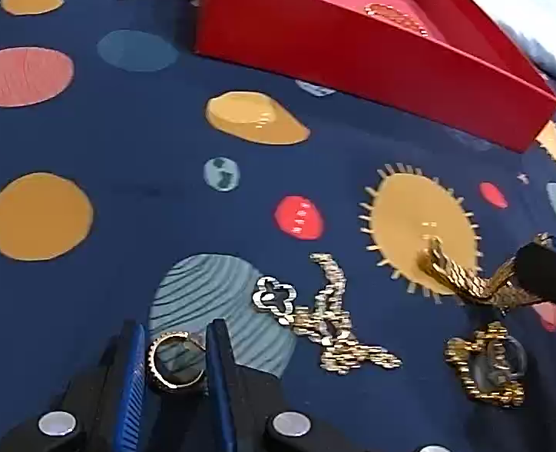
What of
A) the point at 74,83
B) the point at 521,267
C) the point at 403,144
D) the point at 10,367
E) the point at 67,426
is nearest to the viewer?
the point at 67,426

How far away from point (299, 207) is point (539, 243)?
0.321 feet

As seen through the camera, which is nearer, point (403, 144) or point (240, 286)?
point (240, 286)

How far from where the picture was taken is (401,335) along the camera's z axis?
16.7cm

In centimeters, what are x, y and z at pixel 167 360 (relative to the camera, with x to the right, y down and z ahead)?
(-3.0, 3.8, 12.6)

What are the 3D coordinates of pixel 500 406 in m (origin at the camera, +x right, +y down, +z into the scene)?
(0.092, 0.070, 0.164)

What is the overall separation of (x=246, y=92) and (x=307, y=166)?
0.05m

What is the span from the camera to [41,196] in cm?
14.3

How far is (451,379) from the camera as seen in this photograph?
0.16 meters

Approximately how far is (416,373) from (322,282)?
4.8cm

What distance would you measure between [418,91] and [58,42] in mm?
197

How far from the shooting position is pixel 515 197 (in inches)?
10.43

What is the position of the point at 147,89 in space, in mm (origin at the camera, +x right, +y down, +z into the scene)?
(-57, -61, 198)

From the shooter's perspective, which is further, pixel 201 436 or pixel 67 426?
pixel 201 436

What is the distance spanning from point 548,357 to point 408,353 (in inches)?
3.53

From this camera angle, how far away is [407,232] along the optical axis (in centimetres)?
20.3

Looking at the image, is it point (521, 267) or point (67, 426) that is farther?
point (521, 267)

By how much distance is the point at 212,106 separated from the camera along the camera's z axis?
8.11 inches

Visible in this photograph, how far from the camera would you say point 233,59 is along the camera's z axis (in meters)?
0.23

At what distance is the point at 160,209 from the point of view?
6.25 inches

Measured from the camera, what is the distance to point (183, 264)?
5.86 inches

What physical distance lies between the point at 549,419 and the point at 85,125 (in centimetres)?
23.3

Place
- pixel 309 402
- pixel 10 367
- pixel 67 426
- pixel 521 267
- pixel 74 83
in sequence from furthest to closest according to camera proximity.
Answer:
1. pixel 74 83
2. pixel 521 267
3. pixel 309 402
4. pixel 10 367
5. pixel 67 426
